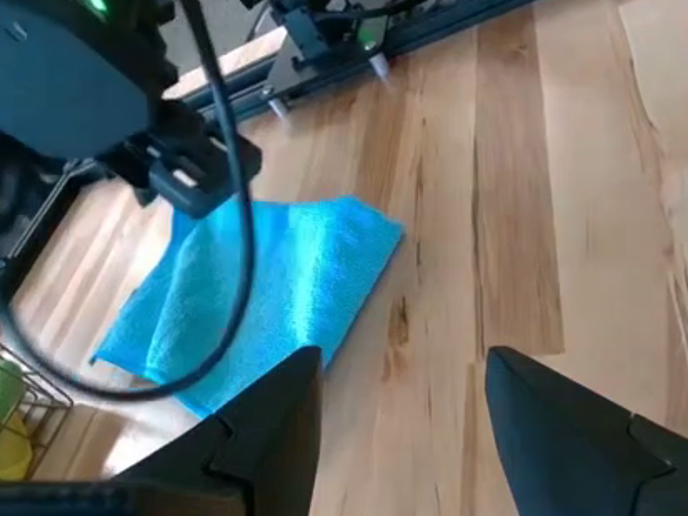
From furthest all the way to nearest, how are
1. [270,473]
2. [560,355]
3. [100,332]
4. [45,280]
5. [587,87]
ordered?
[45,280]
[100,332]
[587,87]
[560,355]
[270,473]

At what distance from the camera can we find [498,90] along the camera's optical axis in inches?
14.34

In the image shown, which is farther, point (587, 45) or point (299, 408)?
point (587, 45)

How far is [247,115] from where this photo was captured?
21.59 inches

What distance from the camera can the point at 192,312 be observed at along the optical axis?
0.363 m

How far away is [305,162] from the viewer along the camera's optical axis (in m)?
0.439

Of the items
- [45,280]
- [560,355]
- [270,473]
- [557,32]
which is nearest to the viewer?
[270,473]

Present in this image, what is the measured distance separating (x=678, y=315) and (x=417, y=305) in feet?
0.394

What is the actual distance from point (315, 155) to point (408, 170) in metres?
0.104

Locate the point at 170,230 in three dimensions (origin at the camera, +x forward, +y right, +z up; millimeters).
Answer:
(487, -154, 24)

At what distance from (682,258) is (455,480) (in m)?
0.132

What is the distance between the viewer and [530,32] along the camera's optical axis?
38.9 centimetres

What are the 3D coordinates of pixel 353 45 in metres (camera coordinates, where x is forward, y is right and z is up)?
(0.470, 0.009, 0.182)

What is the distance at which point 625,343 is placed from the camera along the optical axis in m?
0.210

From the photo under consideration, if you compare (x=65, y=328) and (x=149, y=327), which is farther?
(x=65, y=328)

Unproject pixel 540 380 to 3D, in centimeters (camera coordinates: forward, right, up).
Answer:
(8.6, 3.2, -2.0)

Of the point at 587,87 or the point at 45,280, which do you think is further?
the point at 45,280

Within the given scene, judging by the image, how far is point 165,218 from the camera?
50.6 cm

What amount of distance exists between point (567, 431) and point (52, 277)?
0.588 m

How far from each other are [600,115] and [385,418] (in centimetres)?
20.5

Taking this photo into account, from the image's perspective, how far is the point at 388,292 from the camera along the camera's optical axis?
0.299 metres

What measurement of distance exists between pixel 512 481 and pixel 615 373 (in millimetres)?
138

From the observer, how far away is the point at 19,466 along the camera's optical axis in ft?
1.182
